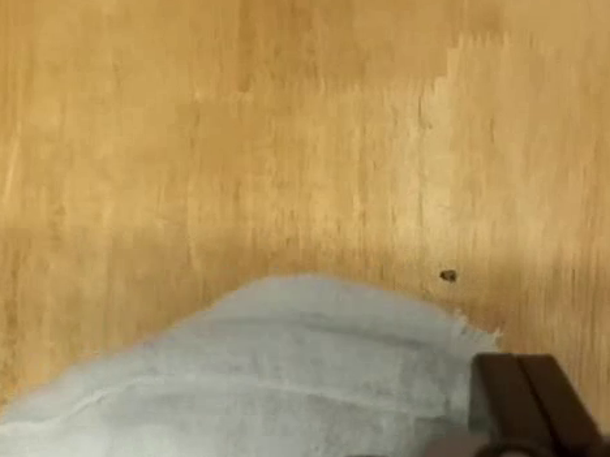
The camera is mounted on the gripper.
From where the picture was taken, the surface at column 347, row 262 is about 34.0 cm away.
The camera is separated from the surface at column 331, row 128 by 34.9 cm.
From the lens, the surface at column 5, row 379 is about 33.8 cm away.
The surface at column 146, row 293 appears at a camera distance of 34.1 cm.
